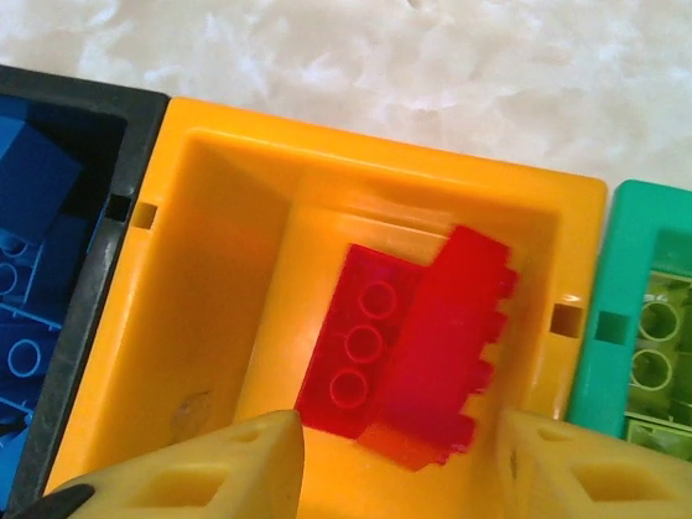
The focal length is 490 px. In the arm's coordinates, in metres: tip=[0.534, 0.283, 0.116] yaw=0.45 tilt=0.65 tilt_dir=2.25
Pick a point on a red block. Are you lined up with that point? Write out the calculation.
Red block: pixel (378, 283)
Going straight down, the gripper lands at: (422, 408)
Error right in the picture ~ -0.013 m
Error up in the picture ~ 0.034 m
Picture right, in the arm's axes = (cos(yaw), sin(yaw)) = (cos(0.45), sin(0.45)) = (0.900, 0.435)
Picture up, in the arm's axes = (-sin(yaw), cos(yaw)) = (-0.435, 0.900)
Move = error right * picture right + error up * picture up = -0.013 * (0.900, 0.435) + 0.034 * (-0.435, 0.900) = (-0.026, 0.025) m
Goal = tip + move = (0.534, 0.283) + (-0.026, 0.025) = (0.508, 0.308) m
Length of the move = sqrt((-0.026)**2 + 0.025**2) = 0.036 m
Lined up (within 0.02 m)? 0.036 >= 0.02, so no
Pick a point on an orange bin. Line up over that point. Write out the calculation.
Orange bin: pixel (254, 204)
Going straight down, the gripper lands at: (422, 408)
Error right in the picture ~ -0.061 m
Error up in the picture ~ 0.065 m
Picture right, in the arm's axes = (cos(yaw), sin(yaw)) = (cos(0.45), sin(0.45)) = (0.900, 0.435)
Picture up, in the arm's axes = (-sin(yaw), cos(yaw)) = (-0.435, 0.900)
Move = error right * picture right + error up * picture up = -0.061 * (0.900, 0.435) + 0.065 * (-0.435, 0.900) = (-0.083, 0.032) m
Goal = tip + move = (0.534, 0.283) + (-0.083, 0.032) = (0.451, 0.315) m
Length of the move = sqrt((-0.083)**2 + 0.032**2) = 0.089 m
Lined up before moving (within 0.02 m)? 0.089 >= 0.02, so no
